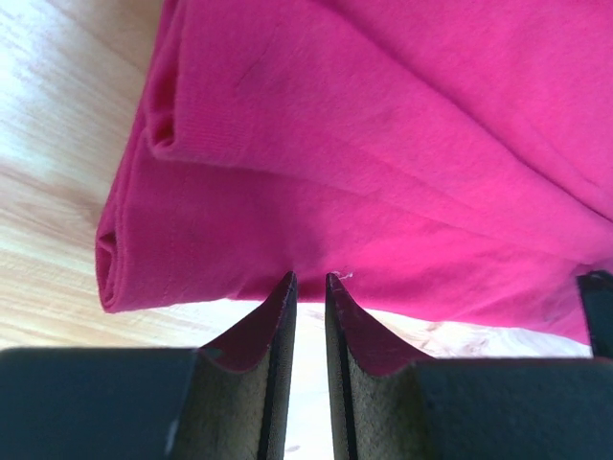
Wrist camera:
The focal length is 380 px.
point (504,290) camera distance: 9.3 in.
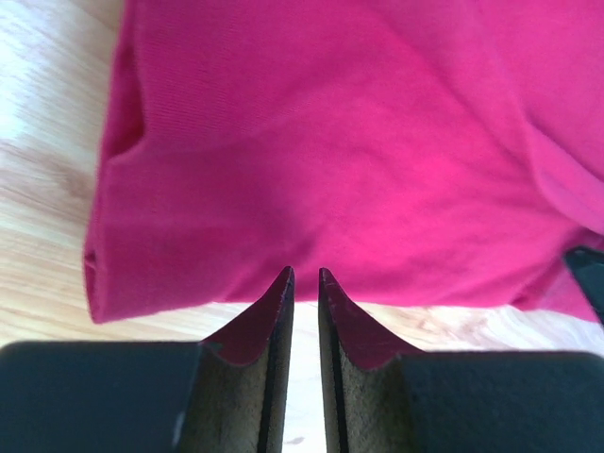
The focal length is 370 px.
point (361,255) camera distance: 7.0 in.
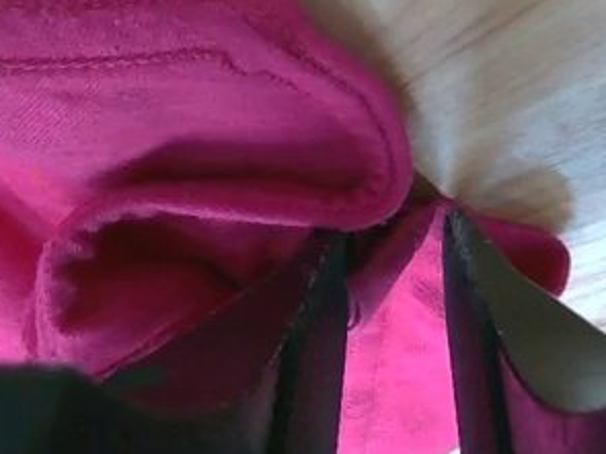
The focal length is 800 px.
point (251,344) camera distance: 3.5 in.
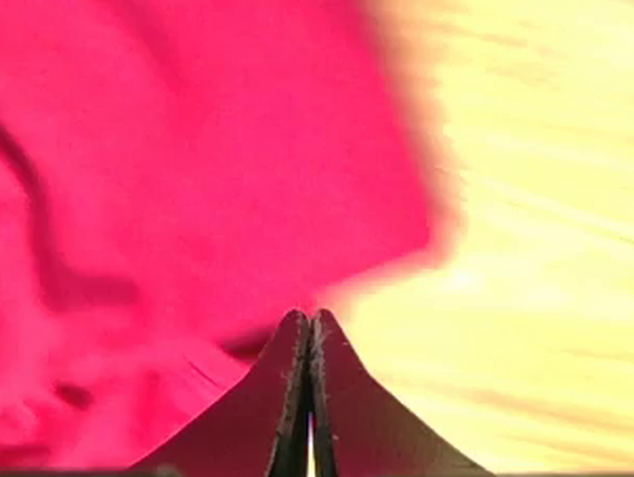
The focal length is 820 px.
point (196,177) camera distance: 9.3 in.
